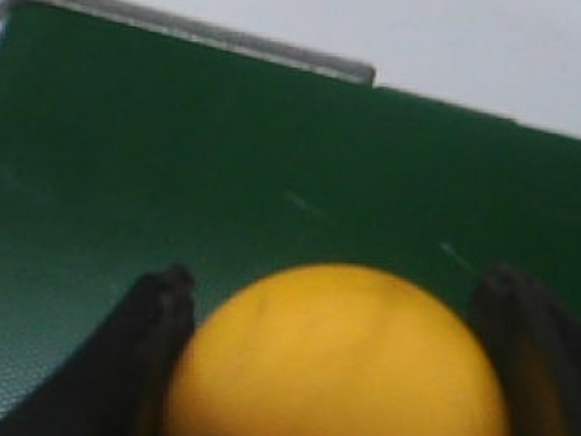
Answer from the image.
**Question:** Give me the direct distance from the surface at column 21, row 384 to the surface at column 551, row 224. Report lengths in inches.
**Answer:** roughly 4.2 inches

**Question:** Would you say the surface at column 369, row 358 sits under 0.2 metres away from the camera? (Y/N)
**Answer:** Y.

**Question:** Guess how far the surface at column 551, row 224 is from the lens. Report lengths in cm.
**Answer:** 18.8 centimetres.

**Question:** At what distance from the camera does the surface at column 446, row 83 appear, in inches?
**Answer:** The camera is 10.8 inches from the surface at column 446, row 83.

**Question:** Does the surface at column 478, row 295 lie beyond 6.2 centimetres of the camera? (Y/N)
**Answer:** Y.

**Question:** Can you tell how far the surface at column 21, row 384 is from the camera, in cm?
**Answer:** 16.5 centimetres or so.

